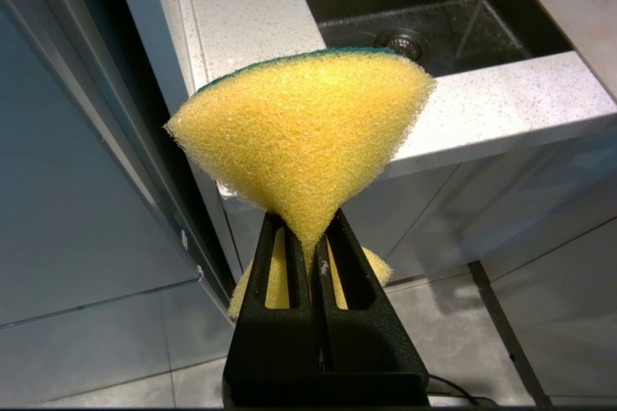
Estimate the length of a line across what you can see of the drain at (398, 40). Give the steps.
Physical size ~ 11.1 cm
Opposite edges: (380, 33), (428, 52)
Size in the image = sqrt((428 - 380)**2 + (52 - 33)**2) = 52 px
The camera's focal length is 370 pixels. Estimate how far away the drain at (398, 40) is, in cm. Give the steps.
Depth = focal length * physical size / size in the image = 370 * 11.1 / 52 = 79.0 cm
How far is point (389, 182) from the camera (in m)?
0.47
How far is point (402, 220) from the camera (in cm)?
59.8
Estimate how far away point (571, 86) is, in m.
0.43
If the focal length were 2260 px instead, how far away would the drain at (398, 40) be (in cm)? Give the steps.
Depth = focal length * physical size / size in the image = 2260 * 11.1 / 52 = 482.4 cm
